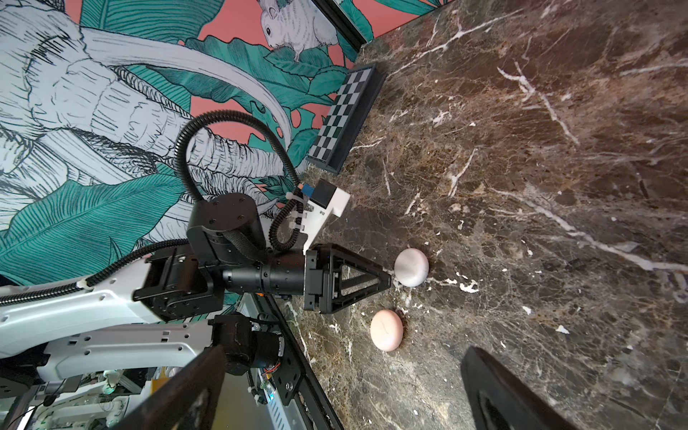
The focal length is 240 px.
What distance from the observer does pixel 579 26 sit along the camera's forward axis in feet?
0.944

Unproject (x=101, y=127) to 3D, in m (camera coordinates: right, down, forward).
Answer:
(-0.506, -0.191, 0.509)

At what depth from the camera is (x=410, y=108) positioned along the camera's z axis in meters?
0.463

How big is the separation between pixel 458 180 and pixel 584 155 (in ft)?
0.412

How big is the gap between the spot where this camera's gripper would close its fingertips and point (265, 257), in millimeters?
203

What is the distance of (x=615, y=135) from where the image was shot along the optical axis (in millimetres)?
232

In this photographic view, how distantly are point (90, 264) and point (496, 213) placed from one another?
824mm

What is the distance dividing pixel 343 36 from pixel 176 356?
847mm

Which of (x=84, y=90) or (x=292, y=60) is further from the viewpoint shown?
(x=292, y=60)

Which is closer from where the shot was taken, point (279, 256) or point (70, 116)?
point (279, 256)

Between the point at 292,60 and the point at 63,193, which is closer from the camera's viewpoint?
the point at 63,193

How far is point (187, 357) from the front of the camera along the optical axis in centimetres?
36.1

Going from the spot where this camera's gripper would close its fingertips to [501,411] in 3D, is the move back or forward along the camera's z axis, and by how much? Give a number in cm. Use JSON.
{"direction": "back", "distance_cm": 2.4}

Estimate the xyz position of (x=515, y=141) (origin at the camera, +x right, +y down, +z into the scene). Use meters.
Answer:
(0.217, -0.095, 0.299)

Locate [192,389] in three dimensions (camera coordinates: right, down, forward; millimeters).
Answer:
(-46, 48, 74)

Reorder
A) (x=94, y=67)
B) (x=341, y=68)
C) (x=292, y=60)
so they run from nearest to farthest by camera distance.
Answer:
(x=94, y=67), (x=292, y=60), (x=341, y=68)

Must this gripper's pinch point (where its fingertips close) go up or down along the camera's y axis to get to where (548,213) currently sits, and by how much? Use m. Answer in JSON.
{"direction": "up", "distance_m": 0.060}

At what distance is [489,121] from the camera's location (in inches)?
13.15

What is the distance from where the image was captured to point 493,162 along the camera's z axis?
311 millimetres

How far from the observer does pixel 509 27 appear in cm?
36.1

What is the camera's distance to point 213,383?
0.085 m

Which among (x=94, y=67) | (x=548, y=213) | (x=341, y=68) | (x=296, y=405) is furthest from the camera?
(x=341, y=68)

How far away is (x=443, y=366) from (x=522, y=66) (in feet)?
1.239

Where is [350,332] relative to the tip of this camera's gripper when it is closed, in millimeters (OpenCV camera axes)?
(17, 116, 298)

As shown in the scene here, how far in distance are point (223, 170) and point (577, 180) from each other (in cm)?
69.8

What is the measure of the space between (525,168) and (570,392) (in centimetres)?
20.9

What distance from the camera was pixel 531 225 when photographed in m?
0.257
